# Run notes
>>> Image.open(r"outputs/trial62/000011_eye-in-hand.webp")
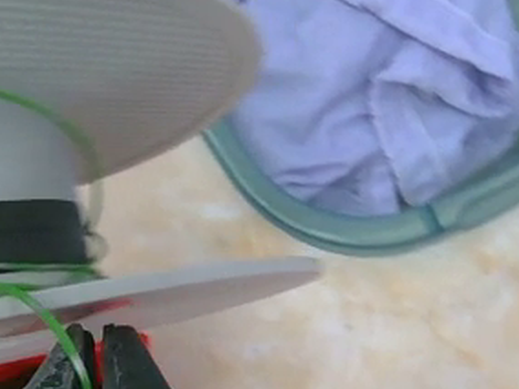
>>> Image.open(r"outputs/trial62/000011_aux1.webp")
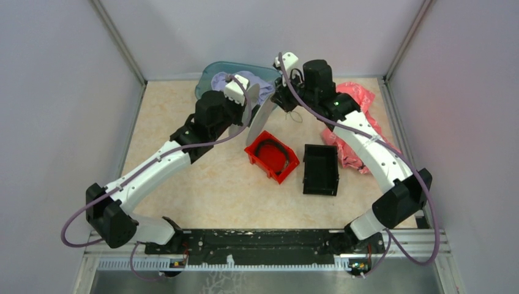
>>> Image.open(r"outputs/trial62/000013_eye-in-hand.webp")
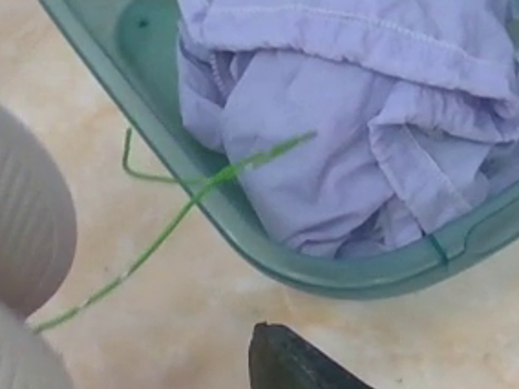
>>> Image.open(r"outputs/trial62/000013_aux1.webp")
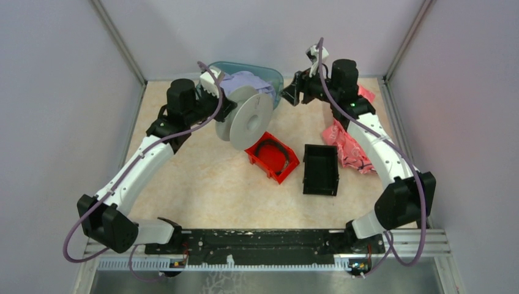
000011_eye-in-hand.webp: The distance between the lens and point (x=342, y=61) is 444 millimeters.
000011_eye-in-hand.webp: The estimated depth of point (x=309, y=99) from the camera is 446 millimeters.
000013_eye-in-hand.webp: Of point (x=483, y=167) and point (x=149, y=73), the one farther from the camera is point (x=149, y=73).
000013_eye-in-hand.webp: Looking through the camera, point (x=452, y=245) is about 385 millimeters away.
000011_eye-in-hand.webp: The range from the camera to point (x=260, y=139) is 452 millimeters.
